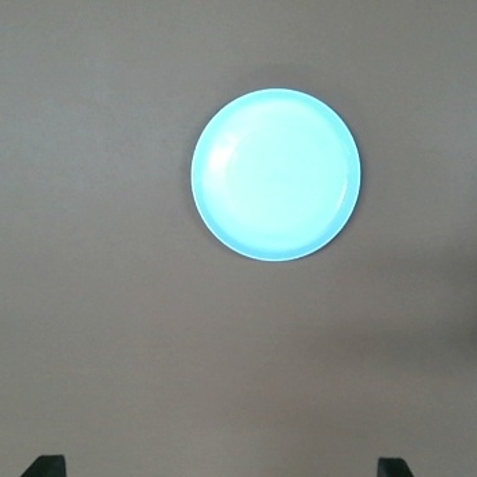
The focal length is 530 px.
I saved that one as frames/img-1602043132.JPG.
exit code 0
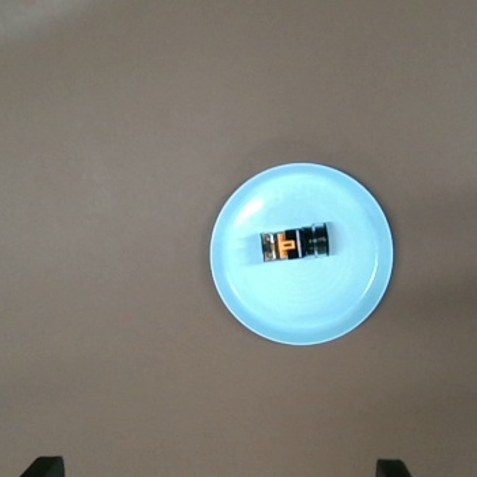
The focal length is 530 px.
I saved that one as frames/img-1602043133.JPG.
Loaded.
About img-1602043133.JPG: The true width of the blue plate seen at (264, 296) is 7.4 in.
